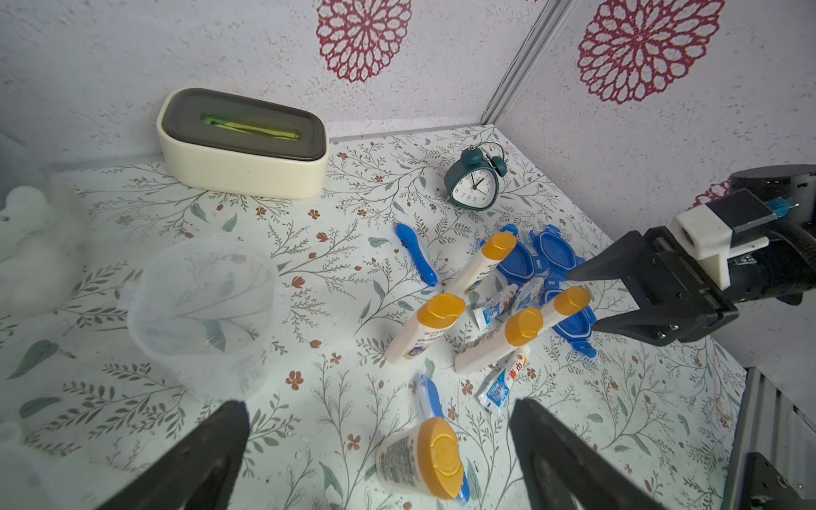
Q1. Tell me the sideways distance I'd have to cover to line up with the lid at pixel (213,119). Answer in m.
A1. From here, 0.209 m to the left.

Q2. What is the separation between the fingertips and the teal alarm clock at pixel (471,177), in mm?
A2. It measures 444 mm.

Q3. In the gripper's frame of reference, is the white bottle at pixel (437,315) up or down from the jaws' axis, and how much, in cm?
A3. Move 6.5 cm down.

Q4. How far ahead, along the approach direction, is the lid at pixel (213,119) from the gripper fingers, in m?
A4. Roughly 0.313 m ahead of the tips.

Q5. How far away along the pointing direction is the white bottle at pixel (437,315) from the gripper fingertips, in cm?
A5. Something like 12.9 cm.

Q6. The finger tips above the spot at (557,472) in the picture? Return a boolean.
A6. True.

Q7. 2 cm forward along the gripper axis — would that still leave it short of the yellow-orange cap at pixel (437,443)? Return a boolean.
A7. True

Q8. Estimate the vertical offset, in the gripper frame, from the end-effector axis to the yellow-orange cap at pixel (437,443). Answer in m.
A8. Shift 0.098 m down.

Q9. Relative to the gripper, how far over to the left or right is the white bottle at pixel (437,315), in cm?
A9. From here, 4.1 cm to the right.

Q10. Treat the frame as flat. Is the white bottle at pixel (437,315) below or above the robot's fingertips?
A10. The white bottle at pixel (437,315) appears above the robot's fingertips in the frame.

